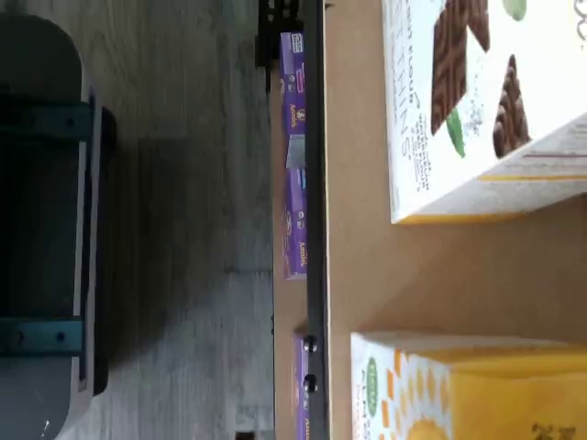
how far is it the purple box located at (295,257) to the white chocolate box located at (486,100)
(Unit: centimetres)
57.5cm

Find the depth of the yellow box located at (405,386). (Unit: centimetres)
14.3cm

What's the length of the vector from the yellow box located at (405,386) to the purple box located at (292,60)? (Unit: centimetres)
65.0cm

